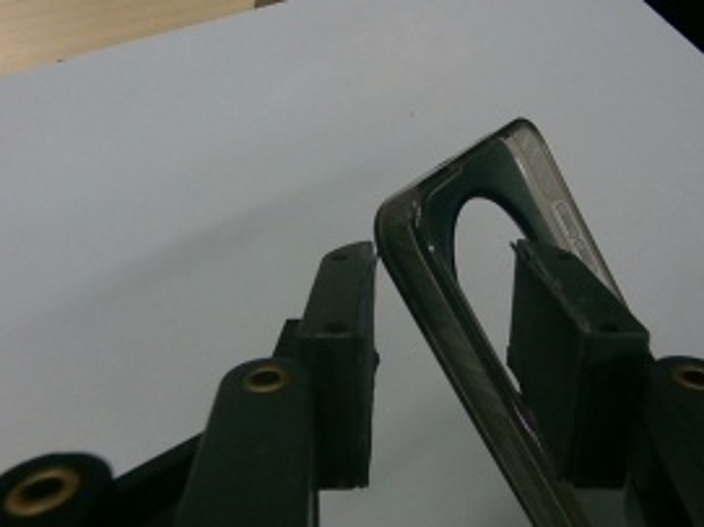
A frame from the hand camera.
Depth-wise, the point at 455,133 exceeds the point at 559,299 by 24.7 centimeters.
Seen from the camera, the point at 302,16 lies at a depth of 35.8 centimeters.
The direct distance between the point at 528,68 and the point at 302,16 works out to 15.2 centimeters.
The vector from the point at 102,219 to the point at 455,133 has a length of 19.4 centimeters.
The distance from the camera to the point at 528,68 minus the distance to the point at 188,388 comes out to 12.5 centimeters.
